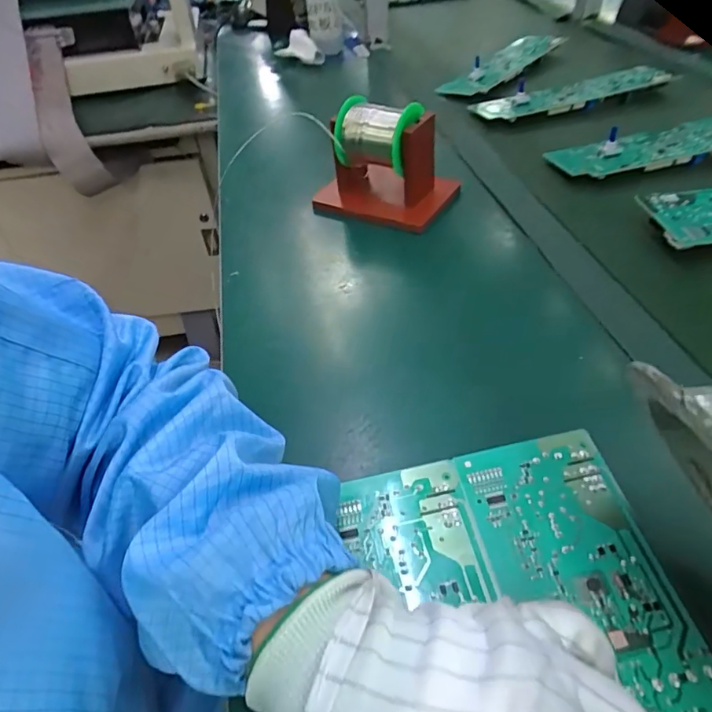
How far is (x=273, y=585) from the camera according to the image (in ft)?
0.61

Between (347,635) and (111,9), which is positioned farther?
(111,9)

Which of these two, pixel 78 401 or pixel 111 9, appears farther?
pixel 111 9

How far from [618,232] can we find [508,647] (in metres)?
0.43

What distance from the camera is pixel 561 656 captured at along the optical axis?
0.564 ft

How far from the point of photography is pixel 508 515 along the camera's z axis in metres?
0.27

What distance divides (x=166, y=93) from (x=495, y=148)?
2.617 feet

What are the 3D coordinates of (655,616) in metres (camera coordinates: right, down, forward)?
(0.138, 0.120, 0.231)

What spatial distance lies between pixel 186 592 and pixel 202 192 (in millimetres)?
1123

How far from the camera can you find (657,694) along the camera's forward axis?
213 millimetres

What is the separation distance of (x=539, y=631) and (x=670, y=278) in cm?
42.8

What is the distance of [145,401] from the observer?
0.831 ft

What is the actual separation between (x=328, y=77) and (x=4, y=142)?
0.66 m

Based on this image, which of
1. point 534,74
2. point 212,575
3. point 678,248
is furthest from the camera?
point 534,74

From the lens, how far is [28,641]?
0.17m

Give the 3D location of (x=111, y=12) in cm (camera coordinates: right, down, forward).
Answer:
(-50.6, -71.0, 103.6)

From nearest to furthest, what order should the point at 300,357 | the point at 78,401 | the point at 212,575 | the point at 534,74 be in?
the point at 212,575 < the point at 78,401 < the point at 534,74 < the point at 300,357

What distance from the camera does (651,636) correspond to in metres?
0.23

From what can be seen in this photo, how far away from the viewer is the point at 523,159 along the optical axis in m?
0.63

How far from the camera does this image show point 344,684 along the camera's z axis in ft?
0.53

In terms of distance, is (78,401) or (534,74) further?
(534,74)

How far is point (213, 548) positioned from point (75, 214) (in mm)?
1194

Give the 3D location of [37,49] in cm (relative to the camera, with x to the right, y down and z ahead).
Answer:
(-65.6, -63.0, 103.1)
